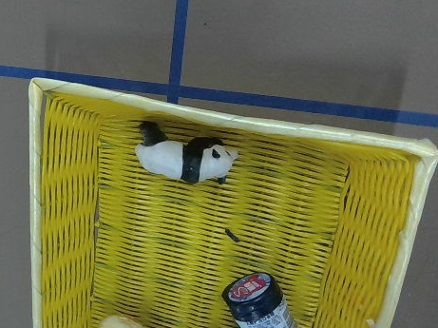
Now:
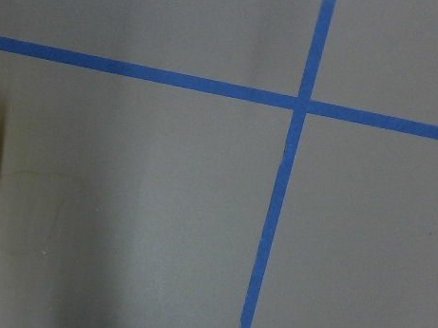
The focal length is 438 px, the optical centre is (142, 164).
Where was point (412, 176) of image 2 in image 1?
out of view
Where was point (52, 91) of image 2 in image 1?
hidden
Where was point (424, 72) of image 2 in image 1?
out of view
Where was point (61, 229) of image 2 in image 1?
[426, 276]
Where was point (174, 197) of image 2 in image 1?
out of view
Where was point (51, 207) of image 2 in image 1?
[418, 257]
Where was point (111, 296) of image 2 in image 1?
out of view
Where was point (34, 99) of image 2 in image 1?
hidden
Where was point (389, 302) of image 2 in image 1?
out of view
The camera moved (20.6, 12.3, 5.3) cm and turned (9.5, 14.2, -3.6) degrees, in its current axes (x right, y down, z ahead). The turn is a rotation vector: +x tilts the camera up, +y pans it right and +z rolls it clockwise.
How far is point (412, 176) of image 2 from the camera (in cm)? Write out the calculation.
Match in image 1: out of view, so can't triangulate
Depth ≈ 34.6 cm
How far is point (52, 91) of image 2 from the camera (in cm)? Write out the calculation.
Match in image 1: hidden, so can't triangulate
Depth ≈ 33.9 cm
